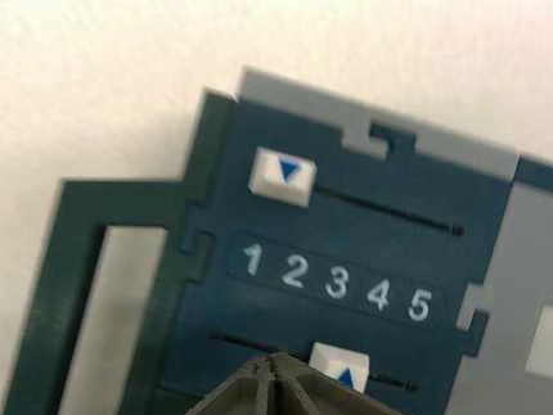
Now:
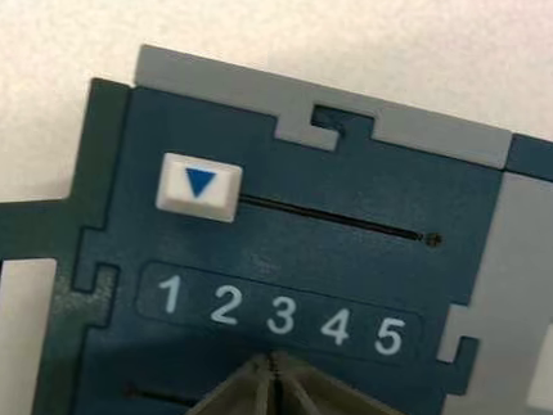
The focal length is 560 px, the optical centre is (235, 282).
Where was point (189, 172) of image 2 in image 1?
[281, 162]
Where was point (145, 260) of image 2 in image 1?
[236, 231]
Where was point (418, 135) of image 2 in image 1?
[449, 150]
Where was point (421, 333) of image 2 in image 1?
[444, 304]
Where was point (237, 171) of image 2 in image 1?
[312, 166]
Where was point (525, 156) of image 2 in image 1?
[529, 171]
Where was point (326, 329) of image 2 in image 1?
[371, 296]
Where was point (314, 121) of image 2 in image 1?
[371, 135]
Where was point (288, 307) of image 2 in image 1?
[343, 276]
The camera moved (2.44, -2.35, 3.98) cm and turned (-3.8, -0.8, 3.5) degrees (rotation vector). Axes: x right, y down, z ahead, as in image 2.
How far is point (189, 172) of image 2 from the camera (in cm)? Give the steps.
Same point in image 1: (281, 162)
Lens distortion: small
With the camera's turn undone = (281, 162) rotated by (3.8, 0.8, -3.5) degrees = (281, 119)
Disparity in x = 281 - 189 = 92 px
Pixels from centre = 281 - 235 = 46 px
Depth = (focal length * move right - pixels from centre * move ahead) / disparity = (560 * 2.44 - 46 * 3.98) / 92 = (1366.4 - 183.08) / 92 = 1183.32 / 92 = 12.9 cm
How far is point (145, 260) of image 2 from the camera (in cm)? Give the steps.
Same point in image 1: (236, 231)
Lens distortion: small
With the camera's turn undone = (236, 231) rotated by (3.8, 0.8, -3.5) degrees = (240, 193)
Disparity in x = 240 - 145 = 95 px
Pixels from centre = 240 - 235 = 5 px
Depth = (focal length * move right - pixels from centre * move ahead) / disparity = (560 * 2.44 - 5 * 3.98) / 95 = (1366.4 - 19.9) / 95 = 1346.5 / 95 = 14.2 cm
